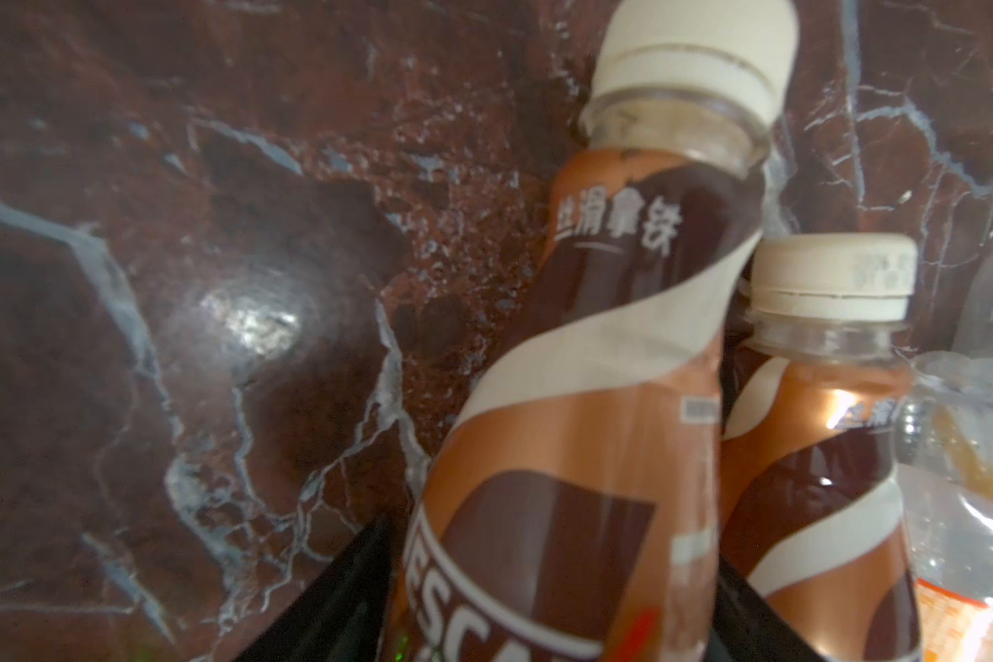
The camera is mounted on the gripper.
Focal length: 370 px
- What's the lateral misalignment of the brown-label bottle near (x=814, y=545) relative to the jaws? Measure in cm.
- My estimate is 6.6 cm to the right.
